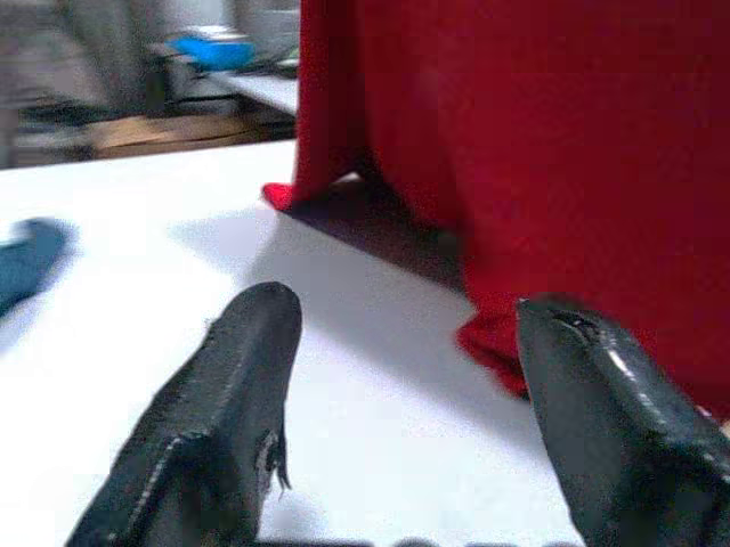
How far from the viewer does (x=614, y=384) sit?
0.214ft

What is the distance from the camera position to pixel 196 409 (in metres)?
0.06

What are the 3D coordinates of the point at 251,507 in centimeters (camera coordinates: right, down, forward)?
(-1.7, 3.4, 6.8)

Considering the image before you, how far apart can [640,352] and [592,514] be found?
0.087 feet

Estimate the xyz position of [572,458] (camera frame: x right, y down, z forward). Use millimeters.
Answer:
(34, 30, 76)

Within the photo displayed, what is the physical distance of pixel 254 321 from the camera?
79mm

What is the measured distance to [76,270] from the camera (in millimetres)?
405

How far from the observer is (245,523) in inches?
2.62

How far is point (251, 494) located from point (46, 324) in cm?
35.5

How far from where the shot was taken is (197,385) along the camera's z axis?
65 millimetres

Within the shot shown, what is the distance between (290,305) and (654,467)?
0.214 feet

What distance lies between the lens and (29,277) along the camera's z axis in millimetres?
365

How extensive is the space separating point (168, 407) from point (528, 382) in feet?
0.23

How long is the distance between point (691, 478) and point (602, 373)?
16 mm

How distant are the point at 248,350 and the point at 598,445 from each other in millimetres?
55

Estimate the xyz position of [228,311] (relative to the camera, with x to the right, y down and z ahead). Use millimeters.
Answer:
(-26, 6, 86)

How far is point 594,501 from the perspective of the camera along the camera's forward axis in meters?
0.07

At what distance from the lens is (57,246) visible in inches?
15.80
